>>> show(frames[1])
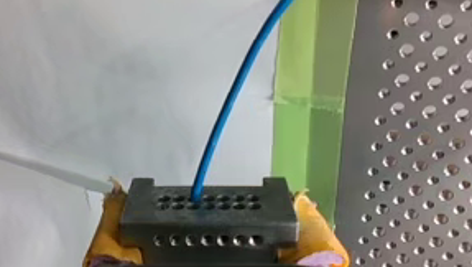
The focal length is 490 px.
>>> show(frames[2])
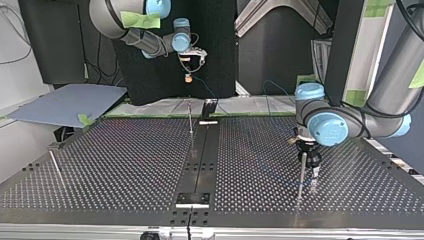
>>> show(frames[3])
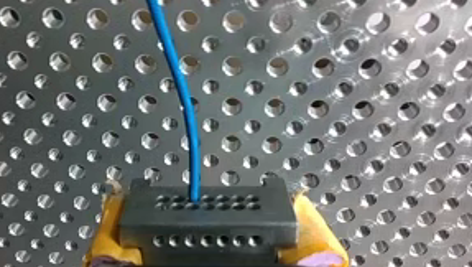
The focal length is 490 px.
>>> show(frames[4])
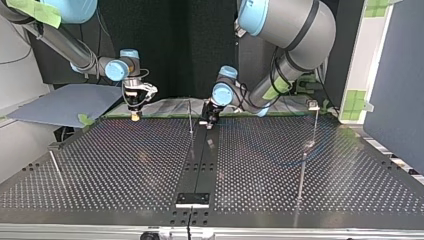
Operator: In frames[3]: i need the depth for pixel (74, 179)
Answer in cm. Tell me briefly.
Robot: 25.6 centimeters from the camera.
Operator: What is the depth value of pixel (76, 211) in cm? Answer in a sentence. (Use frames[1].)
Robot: Its depth is about 48.4 centimeters.
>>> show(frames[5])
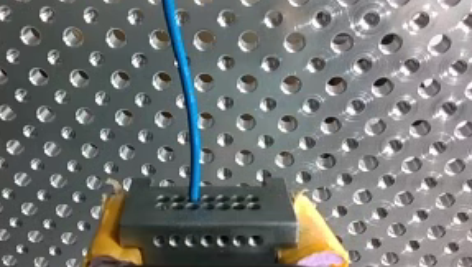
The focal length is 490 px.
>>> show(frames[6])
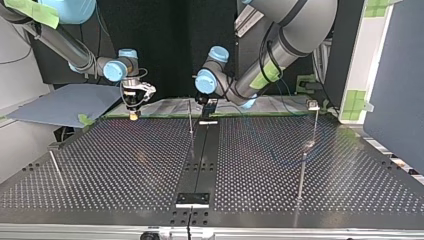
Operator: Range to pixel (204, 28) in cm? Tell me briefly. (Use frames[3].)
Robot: Close to 21.8 centimeters.
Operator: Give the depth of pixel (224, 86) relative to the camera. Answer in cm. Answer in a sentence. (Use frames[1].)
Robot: It's 37.9 centimeters away.
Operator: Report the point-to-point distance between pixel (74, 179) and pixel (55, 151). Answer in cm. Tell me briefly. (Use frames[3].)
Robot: Estimated: 1.8 centimeters.
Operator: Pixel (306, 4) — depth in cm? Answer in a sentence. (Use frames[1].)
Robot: Its depth is about 33.9 centimeters.
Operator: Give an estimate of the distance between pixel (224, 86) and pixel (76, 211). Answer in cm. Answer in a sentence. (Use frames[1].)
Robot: The distance is about 21.6 centimeters.
